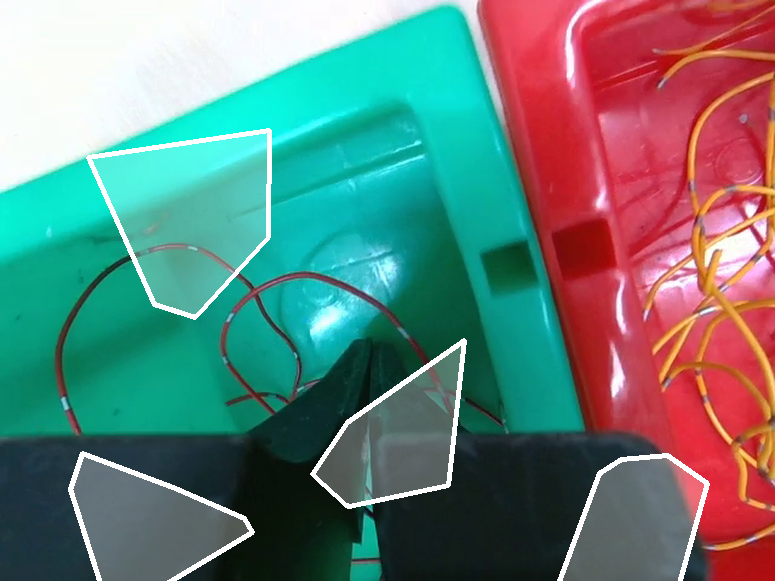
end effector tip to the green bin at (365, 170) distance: 0.05 m
